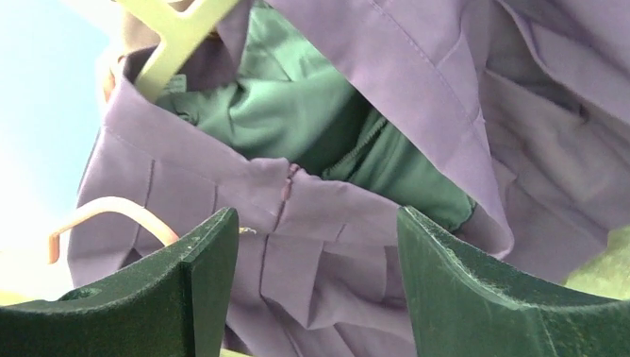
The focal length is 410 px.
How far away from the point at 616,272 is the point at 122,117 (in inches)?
19.10

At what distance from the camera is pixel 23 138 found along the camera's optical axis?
812 millimetres

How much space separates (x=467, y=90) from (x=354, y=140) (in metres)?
0.10

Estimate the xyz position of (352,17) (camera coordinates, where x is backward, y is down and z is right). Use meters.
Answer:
(-0.211, -0.084, 0.019)

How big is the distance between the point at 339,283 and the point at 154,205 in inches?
7.05

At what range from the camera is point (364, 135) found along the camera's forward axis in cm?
30.9

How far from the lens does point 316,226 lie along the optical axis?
9.91 inches

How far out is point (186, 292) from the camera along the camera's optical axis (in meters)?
0.09

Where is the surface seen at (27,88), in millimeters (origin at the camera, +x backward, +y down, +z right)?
(-834, -184, -587)

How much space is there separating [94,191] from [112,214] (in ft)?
0.06

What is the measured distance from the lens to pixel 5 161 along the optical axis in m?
0.78

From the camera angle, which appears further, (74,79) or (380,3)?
(74,79)

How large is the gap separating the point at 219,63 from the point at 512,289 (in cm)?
27.9

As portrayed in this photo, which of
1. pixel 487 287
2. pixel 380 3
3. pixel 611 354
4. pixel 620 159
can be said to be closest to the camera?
pixel 611 354

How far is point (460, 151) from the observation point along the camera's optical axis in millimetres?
224

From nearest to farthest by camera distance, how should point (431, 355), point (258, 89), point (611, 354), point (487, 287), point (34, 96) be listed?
1. point (611, 354)
2. point (487, 287)
3. point (431, 355)
4. point (258, 89)
5. point (34, 96)

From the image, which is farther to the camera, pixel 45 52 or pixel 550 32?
pixel 45 52

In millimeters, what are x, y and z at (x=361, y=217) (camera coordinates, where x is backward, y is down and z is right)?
(-243, 23, 28)

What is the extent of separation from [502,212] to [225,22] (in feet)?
0.69

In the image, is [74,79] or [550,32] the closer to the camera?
[550,32]

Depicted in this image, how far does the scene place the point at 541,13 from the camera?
263 millimetres

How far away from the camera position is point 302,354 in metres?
0.38

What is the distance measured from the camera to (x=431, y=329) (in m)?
0.10
